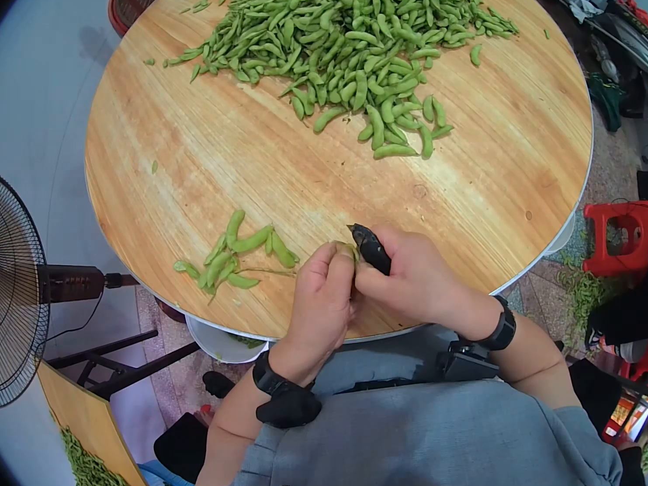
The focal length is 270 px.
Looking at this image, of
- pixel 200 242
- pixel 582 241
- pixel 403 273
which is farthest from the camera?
pixel 582 241

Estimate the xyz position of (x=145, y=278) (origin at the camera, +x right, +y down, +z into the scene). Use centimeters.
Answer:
(-27.8, 5.5, 34.6)

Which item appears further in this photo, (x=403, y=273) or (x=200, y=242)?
(x=200, y=242)

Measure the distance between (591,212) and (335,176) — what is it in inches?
59.22

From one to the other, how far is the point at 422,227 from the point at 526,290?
42.48 inches

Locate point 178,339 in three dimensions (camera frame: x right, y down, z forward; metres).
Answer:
(-0.760, 0.489, 1.166)

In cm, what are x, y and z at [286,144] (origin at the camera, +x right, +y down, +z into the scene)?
(-5.0, -12.6, 32.8)

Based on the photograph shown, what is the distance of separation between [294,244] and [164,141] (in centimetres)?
27.9

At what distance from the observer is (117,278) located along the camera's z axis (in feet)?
2.38

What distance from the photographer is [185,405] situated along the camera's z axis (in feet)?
3.83

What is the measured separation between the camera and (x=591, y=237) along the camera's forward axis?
899 mm

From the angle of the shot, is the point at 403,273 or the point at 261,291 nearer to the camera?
the point at 403,273

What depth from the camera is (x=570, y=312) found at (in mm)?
899

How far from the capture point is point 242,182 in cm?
33.1

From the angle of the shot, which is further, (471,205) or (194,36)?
(194,36)

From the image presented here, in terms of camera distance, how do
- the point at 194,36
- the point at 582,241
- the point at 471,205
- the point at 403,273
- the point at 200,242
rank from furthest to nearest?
1. the point at 582,241
2. the point at 194,36
3. the point at 200,242
4. the point at 471,205
5. the point at 403,273

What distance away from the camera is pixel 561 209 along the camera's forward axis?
280 mm

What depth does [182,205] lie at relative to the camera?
34.1 centimetres

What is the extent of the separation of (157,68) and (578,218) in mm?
1772

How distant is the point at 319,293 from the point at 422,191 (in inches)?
6.96

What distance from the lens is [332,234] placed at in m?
0.32

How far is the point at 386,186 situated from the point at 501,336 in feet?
0.70

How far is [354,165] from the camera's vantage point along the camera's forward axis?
316mm
